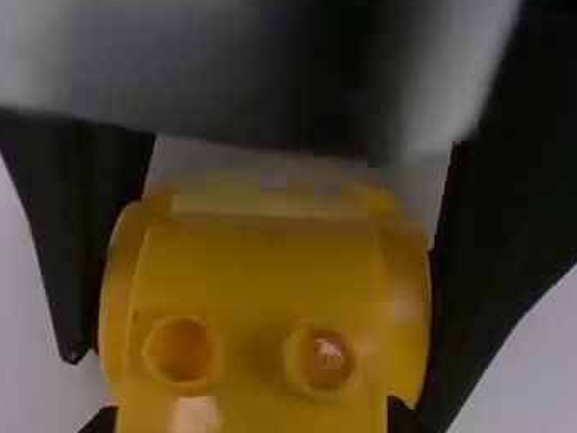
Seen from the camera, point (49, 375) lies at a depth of 5.3 in.
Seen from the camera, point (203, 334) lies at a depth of 3.3 in.
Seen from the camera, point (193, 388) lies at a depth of 3.2 in.
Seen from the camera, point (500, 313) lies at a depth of 4.0 in.
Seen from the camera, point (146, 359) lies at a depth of 3.2 in.
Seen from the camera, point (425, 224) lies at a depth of 5.6 in.
